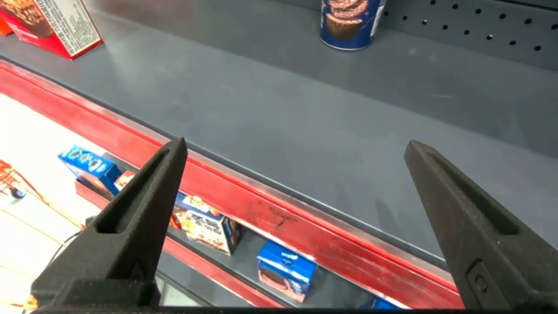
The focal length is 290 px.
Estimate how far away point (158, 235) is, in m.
0.093
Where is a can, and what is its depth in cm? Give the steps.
Location: (350, 21)
Edges: (321, 25), (377, 25)
Apparent size = 377 - 321 = 56 px
Actual size ~ 7.0 cm
Distance from the camera = focal length * actual size / apparent size = 290 * 7.0 / 56 = 36.2 cm
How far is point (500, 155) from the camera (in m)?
0.295
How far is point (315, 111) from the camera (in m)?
0.310
